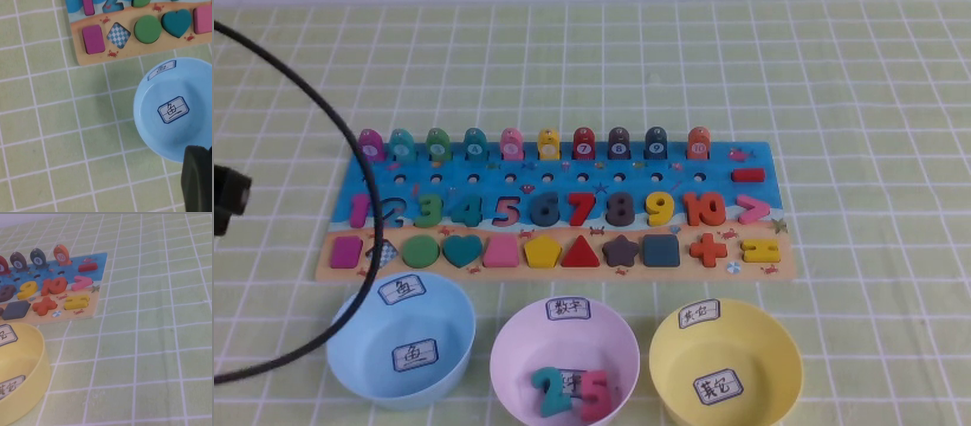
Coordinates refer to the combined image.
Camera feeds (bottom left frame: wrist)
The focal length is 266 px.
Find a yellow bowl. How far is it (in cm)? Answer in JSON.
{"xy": [22, 383], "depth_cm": 27.2}
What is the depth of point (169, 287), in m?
0.404
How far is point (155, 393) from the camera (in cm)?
27.3
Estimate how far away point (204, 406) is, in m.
0.250
